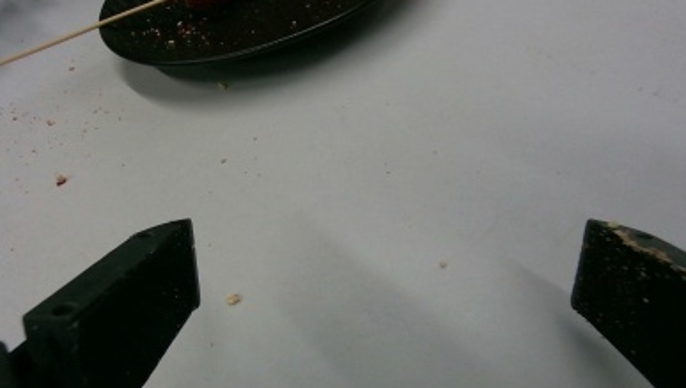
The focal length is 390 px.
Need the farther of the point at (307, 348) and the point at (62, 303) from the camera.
point at (307, 348)

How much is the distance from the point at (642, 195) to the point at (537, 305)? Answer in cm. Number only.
5.1

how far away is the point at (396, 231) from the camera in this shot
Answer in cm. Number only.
12.9

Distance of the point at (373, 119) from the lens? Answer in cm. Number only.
16.3

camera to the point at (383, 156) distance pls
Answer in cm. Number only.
15.0

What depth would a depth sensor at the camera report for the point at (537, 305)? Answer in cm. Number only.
10.6

